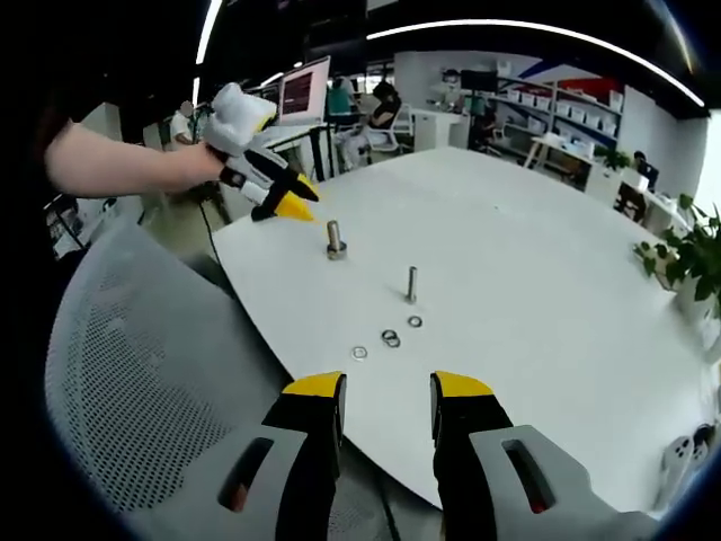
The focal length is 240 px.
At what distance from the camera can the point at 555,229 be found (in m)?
0.486

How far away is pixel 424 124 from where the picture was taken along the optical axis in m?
3.188

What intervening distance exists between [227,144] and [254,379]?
0.919 ft

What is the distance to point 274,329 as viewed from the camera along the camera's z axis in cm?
30.5

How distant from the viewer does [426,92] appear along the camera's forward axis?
14.143ft

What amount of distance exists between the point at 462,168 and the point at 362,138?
1910mm

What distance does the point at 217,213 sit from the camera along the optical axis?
2499mm

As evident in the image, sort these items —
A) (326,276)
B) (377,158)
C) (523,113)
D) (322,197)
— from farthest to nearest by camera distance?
1. (523,113)
2. (377,158)
3. (322,197)
4. (326,276)

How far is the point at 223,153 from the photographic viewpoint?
218 mm

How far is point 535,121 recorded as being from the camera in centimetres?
346.8

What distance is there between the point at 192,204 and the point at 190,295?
402.3cm

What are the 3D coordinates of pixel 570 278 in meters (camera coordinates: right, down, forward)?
(0.374, 0.018, 0.350)

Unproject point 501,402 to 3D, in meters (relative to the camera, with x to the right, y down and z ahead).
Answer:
(0.141, 0.151, 0.213)

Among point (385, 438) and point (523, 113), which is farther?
point (523, 113)

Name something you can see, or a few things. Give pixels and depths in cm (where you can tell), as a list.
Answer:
- stud (335, 239): 39.4 cm
- white table (541, 304): 31.3 cm
- mesh chair (147, 383)

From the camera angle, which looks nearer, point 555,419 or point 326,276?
point 555,419

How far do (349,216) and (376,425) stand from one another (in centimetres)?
43.2

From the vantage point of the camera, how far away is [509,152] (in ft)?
12.858
